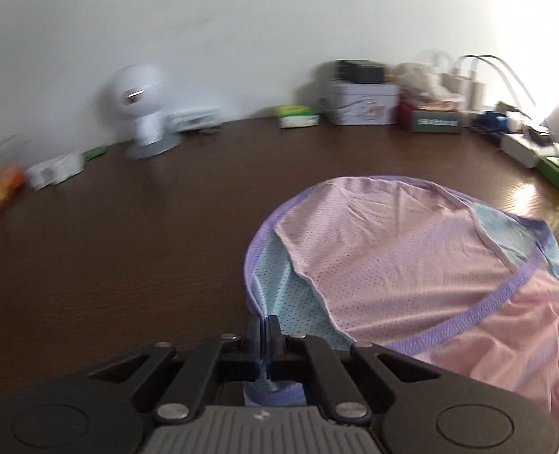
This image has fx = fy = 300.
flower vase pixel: No flower vase in view.
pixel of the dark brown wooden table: (101, 257)
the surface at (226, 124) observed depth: 48.0 cm.
